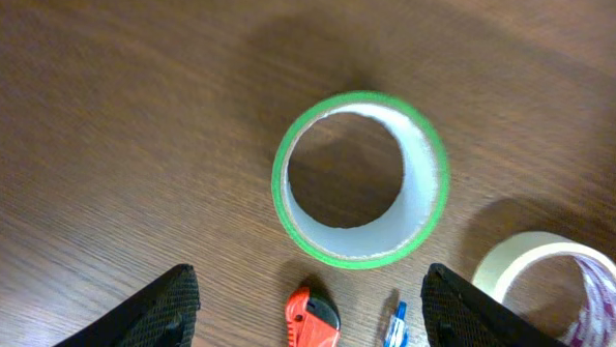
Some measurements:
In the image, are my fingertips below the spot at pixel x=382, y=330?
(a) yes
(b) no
b
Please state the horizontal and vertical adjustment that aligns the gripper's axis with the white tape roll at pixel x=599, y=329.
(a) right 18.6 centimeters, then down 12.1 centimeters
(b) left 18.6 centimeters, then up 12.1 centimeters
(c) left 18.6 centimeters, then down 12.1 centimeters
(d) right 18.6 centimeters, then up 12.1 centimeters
a
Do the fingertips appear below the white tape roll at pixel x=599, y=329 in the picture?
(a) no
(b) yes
a
